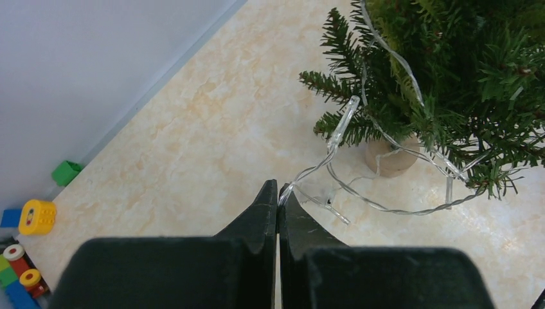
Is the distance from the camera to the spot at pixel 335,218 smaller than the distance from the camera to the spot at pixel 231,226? no
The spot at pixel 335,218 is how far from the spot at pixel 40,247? 21.6 in
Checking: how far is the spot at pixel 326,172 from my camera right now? 18.6 in
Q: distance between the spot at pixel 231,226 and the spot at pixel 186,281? 2.3 in
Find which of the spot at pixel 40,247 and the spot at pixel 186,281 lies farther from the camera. the spot at pixel 40,247
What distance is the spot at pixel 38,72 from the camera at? 16.6 in
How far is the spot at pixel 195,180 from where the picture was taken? 19.9 in
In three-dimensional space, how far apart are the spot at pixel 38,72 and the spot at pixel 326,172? 18.8 in
